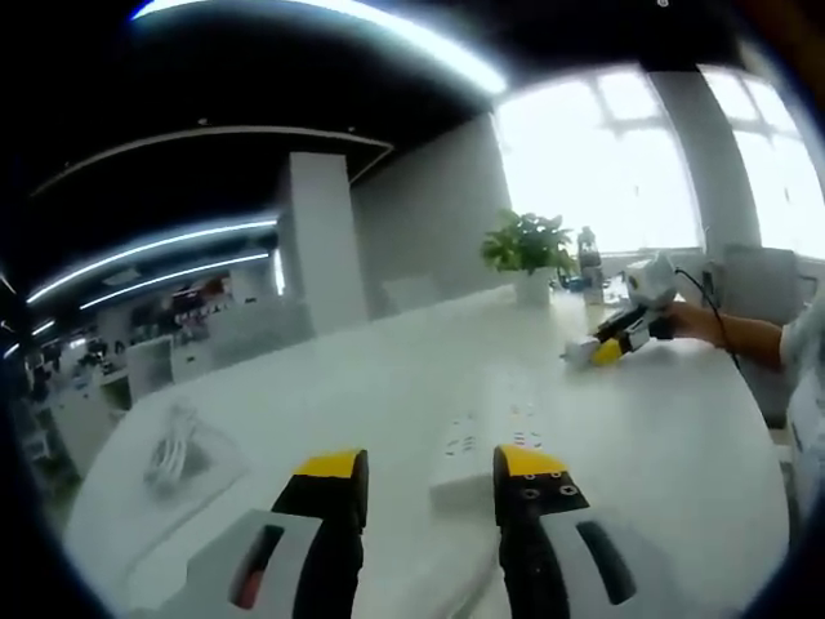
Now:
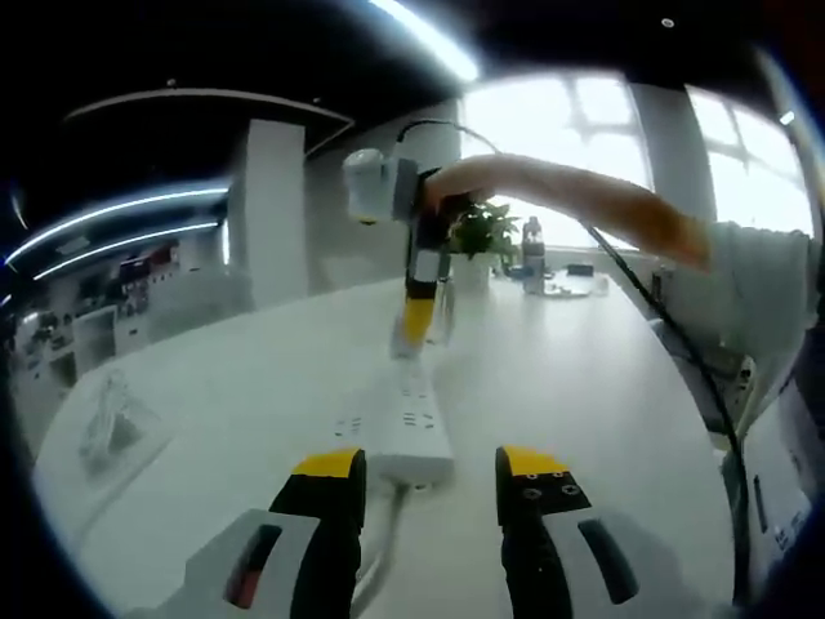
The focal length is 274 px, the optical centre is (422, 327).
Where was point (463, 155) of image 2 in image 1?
[504, 169]
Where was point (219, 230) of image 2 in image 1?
[270, 260]
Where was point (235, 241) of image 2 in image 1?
[289, 271]
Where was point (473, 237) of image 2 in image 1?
[531, 253]
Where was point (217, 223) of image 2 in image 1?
[267, 254]
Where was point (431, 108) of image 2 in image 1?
[466, 126]
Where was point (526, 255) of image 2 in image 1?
[583, 267]
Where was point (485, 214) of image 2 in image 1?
[539, 228]
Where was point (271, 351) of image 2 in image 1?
[343, 377]
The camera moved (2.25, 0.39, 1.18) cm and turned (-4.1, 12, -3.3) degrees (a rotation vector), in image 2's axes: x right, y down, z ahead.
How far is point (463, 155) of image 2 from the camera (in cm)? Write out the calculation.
Match in image 1: (504, 169)
Lens distortion: too large to triangulate
Depth by eye ≈ 206.8 cm
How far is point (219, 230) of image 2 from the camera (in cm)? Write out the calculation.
Match in image 1: (270, 260)
Lens distortion: too large to triangulate
Depth by eye ≈ 328.4 cm
